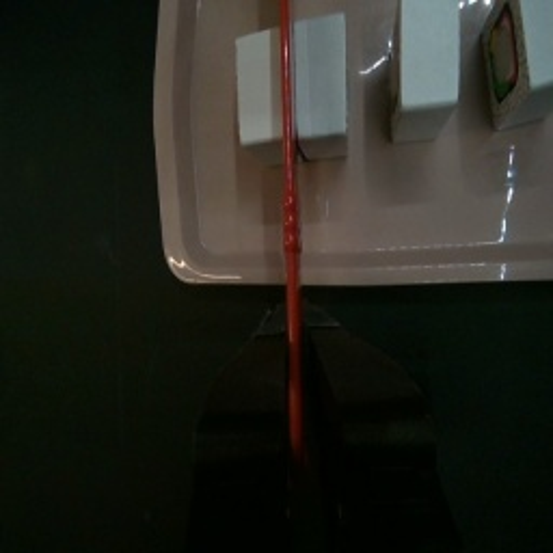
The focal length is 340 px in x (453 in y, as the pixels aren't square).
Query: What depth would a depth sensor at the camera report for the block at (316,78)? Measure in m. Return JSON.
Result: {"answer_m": 0.141}
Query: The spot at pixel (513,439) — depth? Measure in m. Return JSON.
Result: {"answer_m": 0.156}
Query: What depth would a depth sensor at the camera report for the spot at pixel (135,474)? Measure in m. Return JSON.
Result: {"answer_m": 0.201}
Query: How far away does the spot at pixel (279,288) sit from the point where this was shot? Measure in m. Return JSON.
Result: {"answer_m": 0.183}
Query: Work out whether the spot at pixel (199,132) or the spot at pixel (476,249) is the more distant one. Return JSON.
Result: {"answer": "spot at pixel (199,132)"}
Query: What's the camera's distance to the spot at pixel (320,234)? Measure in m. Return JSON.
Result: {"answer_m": 0.178}
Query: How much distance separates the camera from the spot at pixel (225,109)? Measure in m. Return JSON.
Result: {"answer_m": 0.192}
